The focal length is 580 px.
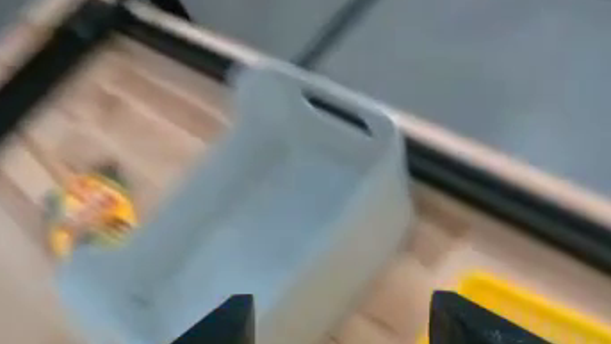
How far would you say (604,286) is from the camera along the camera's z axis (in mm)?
302

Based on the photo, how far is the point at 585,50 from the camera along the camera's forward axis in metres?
1.462

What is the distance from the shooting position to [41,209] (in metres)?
0.508

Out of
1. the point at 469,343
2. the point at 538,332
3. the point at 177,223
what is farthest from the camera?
the point at 177,223

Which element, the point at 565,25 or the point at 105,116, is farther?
the point at 565,25

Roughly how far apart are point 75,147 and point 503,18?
1.371m

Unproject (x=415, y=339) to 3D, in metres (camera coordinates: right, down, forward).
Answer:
(0.062, 0.094, 0.320)

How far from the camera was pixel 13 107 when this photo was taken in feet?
1.949

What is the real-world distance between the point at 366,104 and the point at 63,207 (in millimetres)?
287

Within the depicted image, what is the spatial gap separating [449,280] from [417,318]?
1.14 inches

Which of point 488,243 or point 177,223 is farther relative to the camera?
point 177,223

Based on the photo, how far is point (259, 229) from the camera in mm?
403

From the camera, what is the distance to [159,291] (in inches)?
15.76

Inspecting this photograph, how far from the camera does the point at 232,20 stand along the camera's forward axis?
207.2 centimetres

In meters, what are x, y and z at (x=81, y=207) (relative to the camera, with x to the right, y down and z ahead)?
(-0.184, 0.030, 0.472)

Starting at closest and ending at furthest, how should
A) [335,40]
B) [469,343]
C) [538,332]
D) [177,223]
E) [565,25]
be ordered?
[469,343]
[538,332]
[177,223]
[565,25]
[335,40]

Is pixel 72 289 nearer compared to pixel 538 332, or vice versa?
pixel 538 332

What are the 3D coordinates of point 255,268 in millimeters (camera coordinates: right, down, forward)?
(-34, 65, 386)

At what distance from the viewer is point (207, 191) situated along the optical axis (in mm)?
399

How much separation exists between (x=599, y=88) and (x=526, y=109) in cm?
16.7

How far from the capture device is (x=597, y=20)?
1.504 m

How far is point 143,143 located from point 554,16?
136.9cm

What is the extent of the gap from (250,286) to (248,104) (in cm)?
12.1
